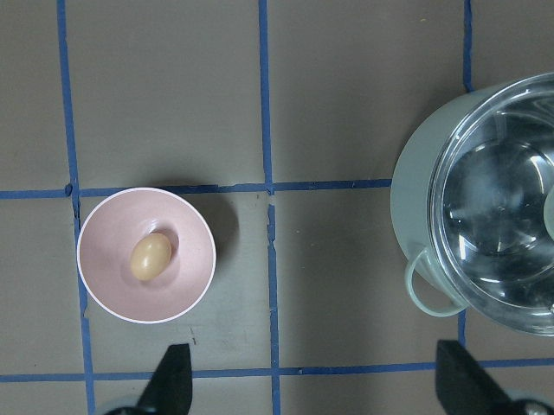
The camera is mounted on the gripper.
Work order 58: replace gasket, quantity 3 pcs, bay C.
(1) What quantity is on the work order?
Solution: The work order lists a quantity of 3 pcs.
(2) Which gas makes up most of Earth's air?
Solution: Nitrogen
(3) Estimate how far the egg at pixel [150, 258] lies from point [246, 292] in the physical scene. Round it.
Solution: Approximately 5 in
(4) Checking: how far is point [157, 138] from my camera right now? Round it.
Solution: Approximately 19 in
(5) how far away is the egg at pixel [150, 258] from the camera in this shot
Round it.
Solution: Approximately 18 in
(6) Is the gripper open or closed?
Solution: It's open.
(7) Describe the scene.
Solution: A pink bowl holding a small egg-shaped object sits on the left of a grey surface marked with a grid of blue lines. On the right is a pale green pot with a clear lid, partly out of view. Dark gripper fingers show at the bottom edge.
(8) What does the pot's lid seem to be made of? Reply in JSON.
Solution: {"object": "pot lid", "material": "glass"}
